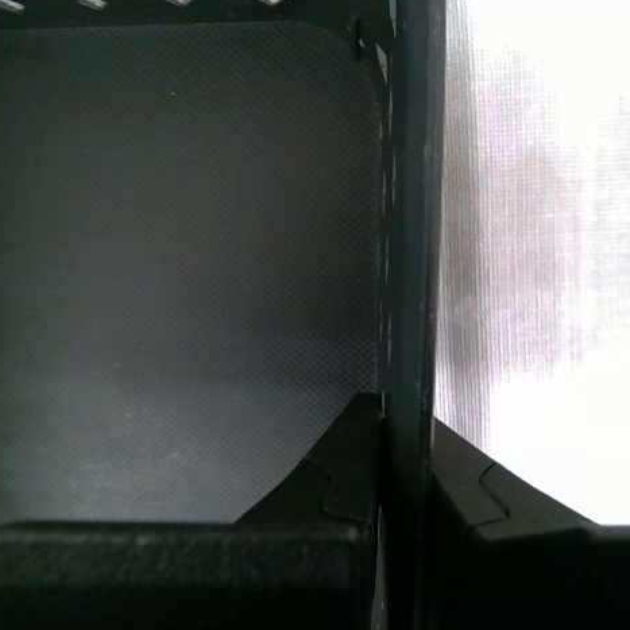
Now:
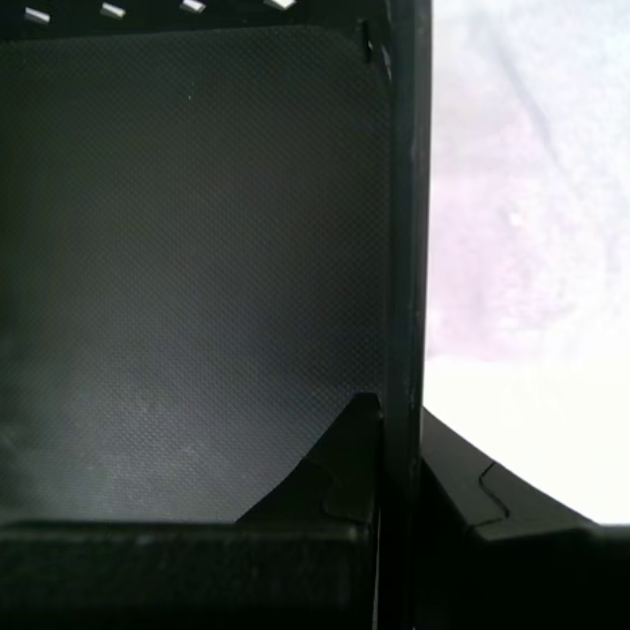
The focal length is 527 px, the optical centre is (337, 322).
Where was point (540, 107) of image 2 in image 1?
out of view
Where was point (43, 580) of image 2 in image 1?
on the gripper
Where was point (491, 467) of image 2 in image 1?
on the gripper
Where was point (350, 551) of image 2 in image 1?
on the gripper
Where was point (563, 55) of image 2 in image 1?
out of view
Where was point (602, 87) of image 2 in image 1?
out of view
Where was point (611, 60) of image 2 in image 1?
out of view
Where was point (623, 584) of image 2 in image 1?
on the gripper
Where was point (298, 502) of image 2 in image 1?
on the gripper
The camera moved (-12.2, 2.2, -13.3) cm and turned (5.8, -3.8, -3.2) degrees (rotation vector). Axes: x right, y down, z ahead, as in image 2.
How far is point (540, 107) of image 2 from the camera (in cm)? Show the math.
Same point in image 1: out of view, so can't triangulate
Depth: about 26.2 cm
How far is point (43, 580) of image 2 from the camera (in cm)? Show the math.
Same point in image 1: it moves with the camera, so can't triangulate
Depth: about 3.6 cm
